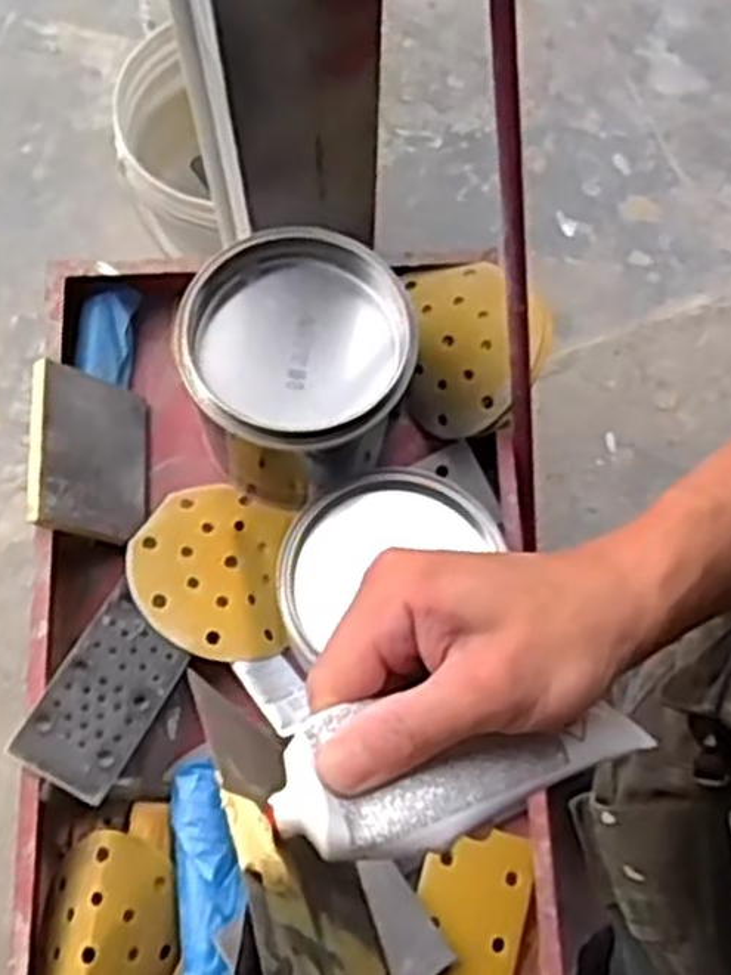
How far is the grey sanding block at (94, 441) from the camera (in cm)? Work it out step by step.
Edges: (92, 375), (84, 536)
Physical span ~ 11.7 cm
Apparent span = sqrt((92 - 84)**2 + (536 - 375)**2) = 161 px
Focal length ~ 1060 px
Depth = focal length * physical span / apparent span = 1060 * 11.7 / 161 = 77.0 cm
